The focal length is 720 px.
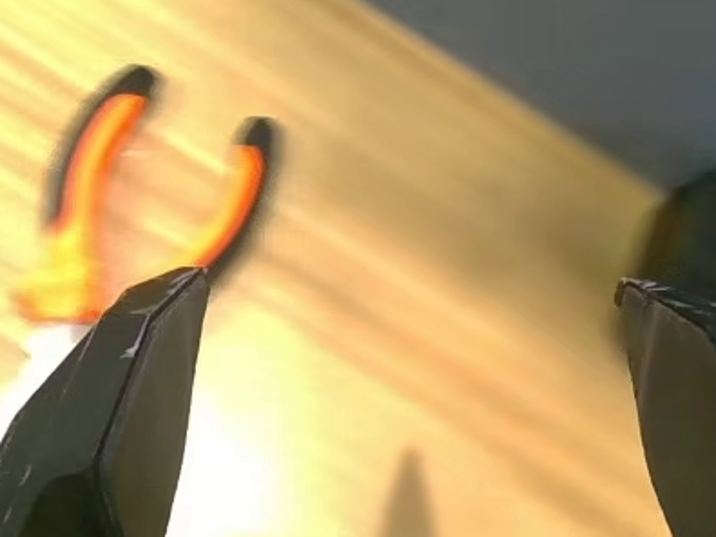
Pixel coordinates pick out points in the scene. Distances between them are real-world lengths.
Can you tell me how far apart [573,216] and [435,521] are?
0.423 ft

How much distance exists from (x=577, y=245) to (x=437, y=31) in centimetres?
9.8

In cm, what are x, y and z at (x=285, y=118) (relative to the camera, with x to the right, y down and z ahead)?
(-2.5, -5.3, 25.4)

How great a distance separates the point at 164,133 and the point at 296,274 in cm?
6.5

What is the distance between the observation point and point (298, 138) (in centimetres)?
25.2

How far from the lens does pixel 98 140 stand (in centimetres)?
21.9

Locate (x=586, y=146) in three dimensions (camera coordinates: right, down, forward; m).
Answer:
(0.092, -0.049, 0.287)

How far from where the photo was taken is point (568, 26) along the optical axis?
0.824 feet

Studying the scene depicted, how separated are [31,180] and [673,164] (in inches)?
9.00

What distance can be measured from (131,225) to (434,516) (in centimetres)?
12.5

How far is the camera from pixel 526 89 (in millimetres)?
279

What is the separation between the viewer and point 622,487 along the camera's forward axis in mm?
235

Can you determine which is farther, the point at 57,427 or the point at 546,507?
the point at 546,507

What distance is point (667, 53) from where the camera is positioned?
0.242 m

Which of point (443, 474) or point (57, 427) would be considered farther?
point (443, 474)

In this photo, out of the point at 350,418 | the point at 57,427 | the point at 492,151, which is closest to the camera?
the point at 57,427

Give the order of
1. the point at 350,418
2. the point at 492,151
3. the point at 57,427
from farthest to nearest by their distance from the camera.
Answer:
the point at 492,151 > the point at 350,418 > the point at 57,427

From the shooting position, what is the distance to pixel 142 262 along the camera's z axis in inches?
8.49

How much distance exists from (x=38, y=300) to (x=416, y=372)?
0.371 feet

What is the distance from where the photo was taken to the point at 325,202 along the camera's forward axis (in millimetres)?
244

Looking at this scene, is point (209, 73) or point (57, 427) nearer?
point (57, 427)

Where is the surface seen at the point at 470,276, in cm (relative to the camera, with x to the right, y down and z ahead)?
(3.9, 0.2, 25.0)

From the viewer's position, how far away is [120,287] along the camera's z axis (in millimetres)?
210
